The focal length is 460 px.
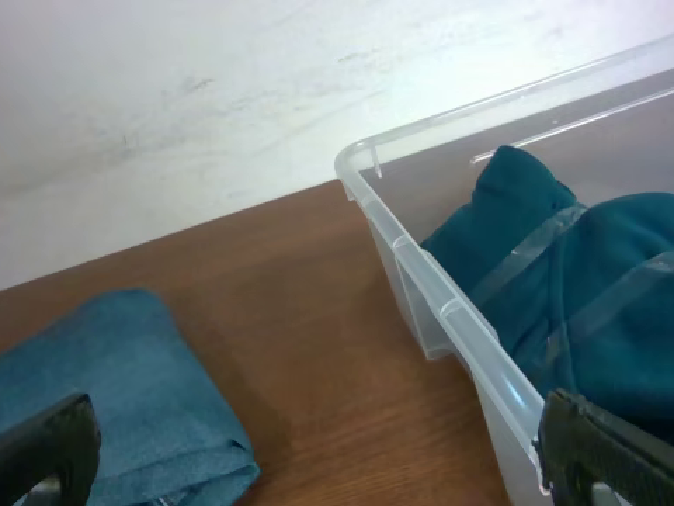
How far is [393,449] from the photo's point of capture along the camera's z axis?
0.268 meters

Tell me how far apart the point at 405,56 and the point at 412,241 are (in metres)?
0.440

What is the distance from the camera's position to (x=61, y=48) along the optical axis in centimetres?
49.6

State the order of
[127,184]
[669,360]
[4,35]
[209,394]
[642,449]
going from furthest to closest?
[127,184] > [4,35] > [209,394] > [669,360] > [642,449]

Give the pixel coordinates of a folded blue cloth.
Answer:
[84,387]

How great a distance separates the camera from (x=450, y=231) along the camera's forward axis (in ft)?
1.017

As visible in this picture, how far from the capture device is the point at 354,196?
0.260 metres

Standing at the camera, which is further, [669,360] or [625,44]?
[625,44]

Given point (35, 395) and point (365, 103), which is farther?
point (365, 103)

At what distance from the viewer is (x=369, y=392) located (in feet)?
1.007

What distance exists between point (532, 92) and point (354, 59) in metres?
0.298

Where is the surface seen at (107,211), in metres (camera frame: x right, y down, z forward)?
(-0.303, -0.055, 0.591)

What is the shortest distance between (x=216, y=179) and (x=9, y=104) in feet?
0.816

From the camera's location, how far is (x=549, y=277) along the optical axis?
0.249 meters

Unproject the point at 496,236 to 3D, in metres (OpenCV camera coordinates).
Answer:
(0.097, -0.010, 0.282)

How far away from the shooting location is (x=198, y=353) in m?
0.388

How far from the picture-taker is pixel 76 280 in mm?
575

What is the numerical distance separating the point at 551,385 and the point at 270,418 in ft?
0.597
